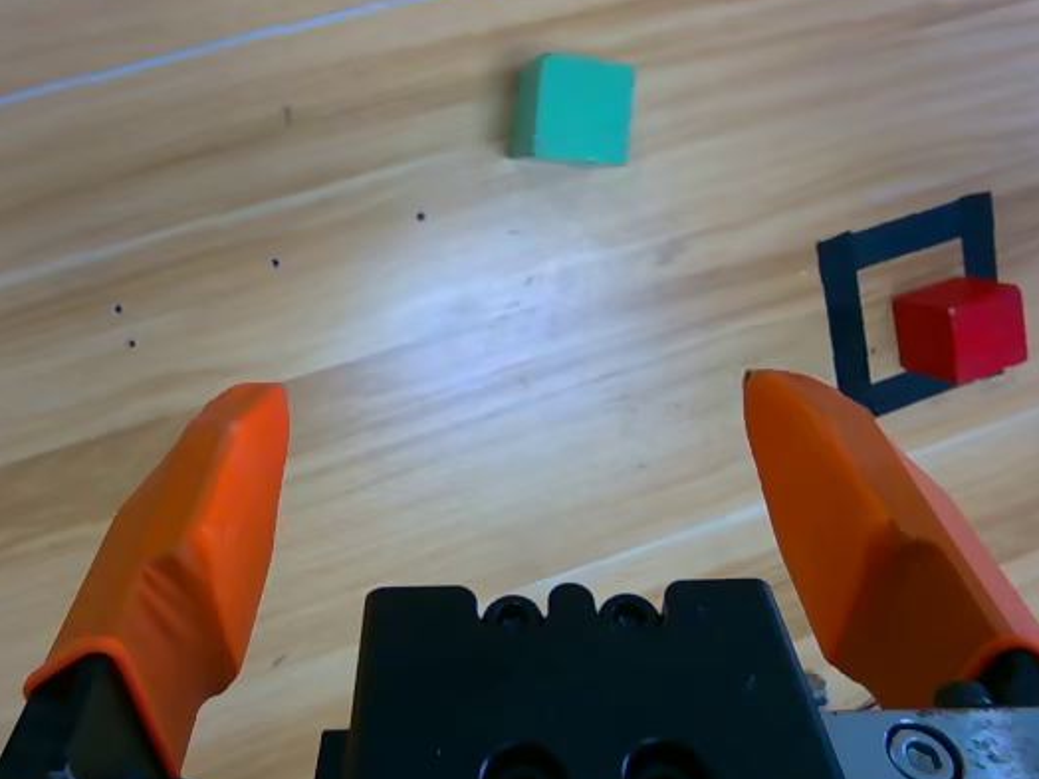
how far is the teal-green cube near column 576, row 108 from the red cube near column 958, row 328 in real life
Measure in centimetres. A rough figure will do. roughly 22 cm
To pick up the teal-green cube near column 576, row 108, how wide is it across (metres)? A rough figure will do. My estimate is 0.05 m.
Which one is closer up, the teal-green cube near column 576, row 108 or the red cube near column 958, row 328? That's the teal-green cube.
